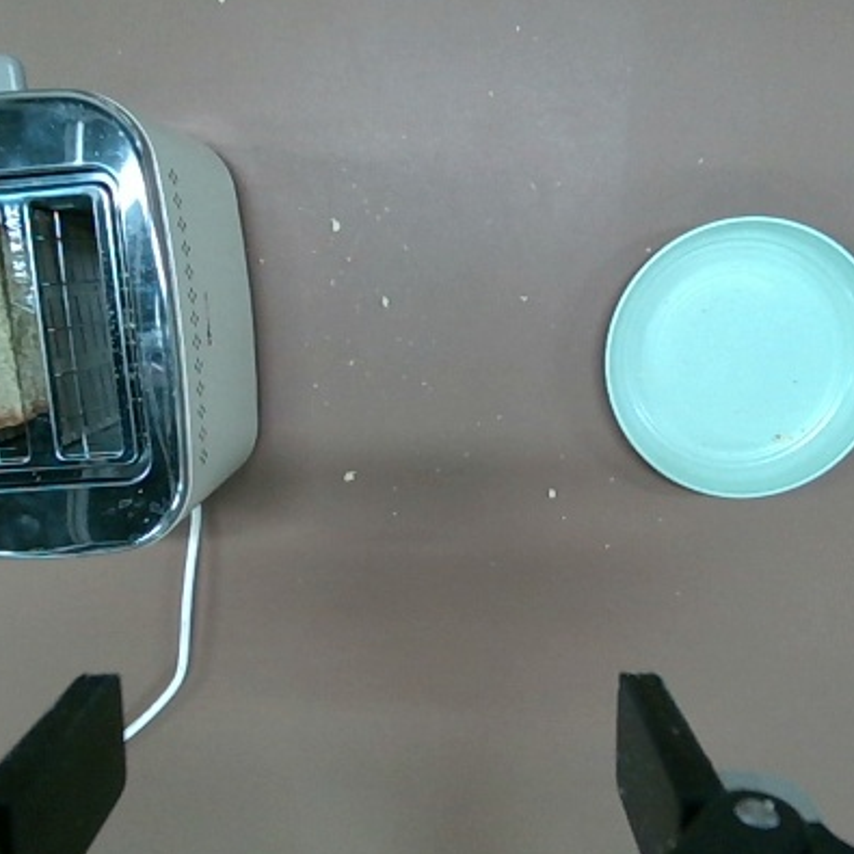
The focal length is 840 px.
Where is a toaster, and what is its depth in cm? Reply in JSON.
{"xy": [113, 208], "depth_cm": 43.0}
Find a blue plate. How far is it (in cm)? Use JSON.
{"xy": [749, 338], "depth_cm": 59.7}
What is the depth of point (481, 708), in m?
0.65
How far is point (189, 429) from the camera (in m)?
0.45
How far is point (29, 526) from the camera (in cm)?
45.2
